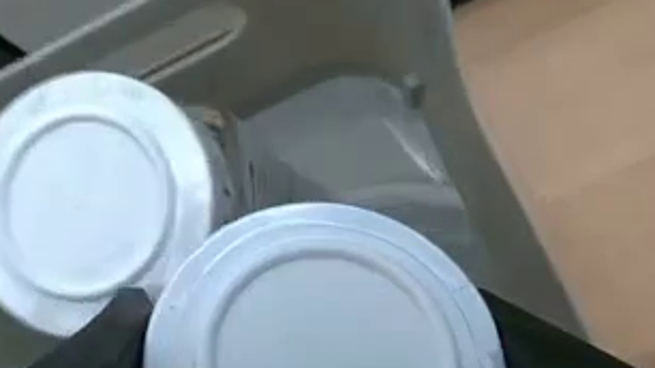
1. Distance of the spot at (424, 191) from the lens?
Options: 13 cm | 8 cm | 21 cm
21 cm
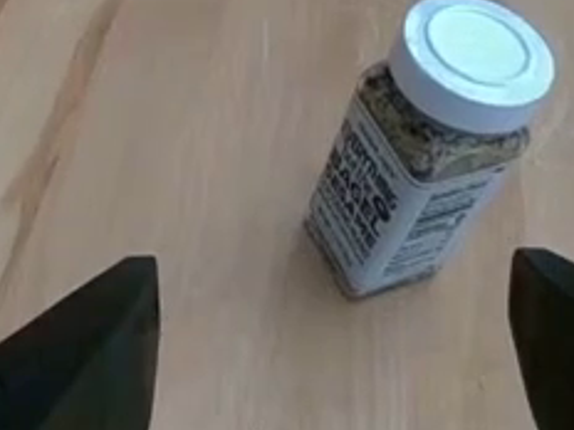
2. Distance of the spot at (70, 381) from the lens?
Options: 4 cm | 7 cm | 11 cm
7 cm
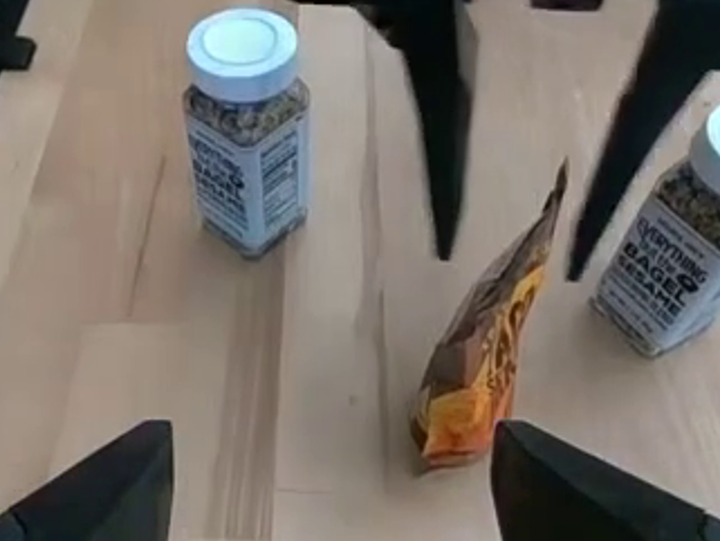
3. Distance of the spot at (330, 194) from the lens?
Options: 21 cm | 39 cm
39 cm
